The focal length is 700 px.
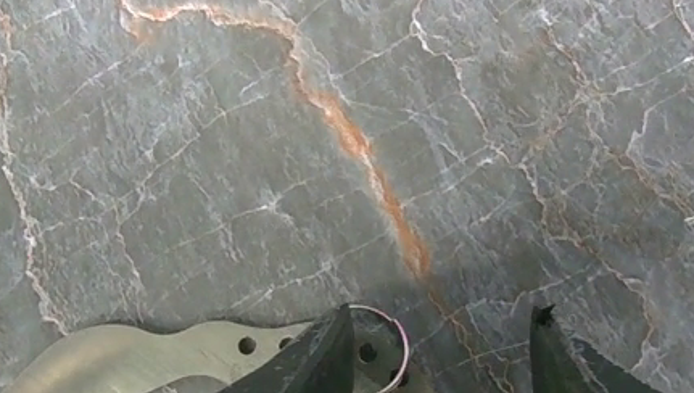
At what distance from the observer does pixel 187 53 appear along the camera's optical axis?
0.624 ft

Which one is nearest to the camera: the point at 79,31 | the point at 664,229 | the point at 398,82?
the point at 664,229

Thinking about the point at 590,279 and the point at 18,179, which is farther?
the point at 18,179

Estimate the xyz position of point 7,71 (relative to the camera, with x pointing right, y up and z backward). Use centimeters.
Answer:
(-8.8, 3.2, -20.1)

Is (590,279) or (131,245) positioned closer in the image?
(590,279)

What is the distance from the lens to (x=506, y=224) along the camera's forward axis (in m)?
0.16

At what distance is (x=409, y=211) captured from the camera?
0.17 meters

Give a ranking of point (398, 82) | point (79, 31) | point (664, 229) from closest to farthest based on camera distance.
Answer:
1. point (664, 229)
2. point (398, 82)
3. point (79, 31)

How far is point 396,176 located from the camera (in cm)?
16.8

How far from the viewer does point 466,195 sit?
16.3 centimetres

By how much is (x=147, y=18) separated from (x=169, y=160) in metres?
0.04

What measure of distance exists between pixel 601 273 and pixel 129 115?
0.407 ft

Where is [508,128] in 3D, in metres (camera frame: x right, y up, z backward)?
(0.039, 0.016, -0.165)

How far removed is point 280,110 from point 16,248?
0.07 meters

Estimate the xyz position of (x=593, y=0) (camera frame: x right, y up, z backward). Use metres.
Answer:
(0.061, 0.049, -0.169)

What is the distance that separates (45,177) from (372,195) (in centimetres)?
8.4

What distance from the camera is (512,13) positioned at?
0.17m

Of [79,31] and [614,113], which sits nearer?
[614,113]

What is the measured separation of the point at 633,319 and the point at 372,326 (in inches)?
2.32

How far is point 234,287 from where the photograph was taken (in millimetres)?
170

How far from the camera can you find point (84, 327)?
0.576 feet

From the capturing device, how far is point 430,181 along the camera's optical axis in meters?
0.17
